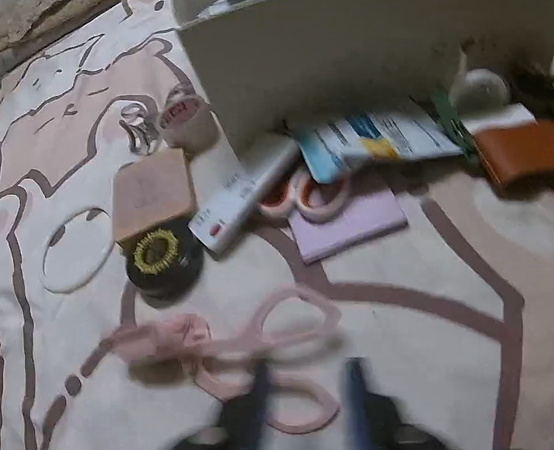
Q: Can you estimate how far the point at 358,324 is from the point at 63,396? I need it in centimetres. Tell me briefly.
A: Straight-line distance, the point at 63,396 to the point at 358,324: 19.0 cm.
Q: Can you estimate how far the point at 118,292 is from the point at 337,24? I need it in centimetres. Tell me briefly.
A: Straight-line distance, the point at 337,24 to the point at 118,292: 21.4 cm.
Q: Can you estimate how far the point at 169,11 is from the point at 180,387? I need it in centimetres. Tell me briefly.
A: Straight-line distance, the point at 180,387 to the point at 169,11: 58.1 cm.
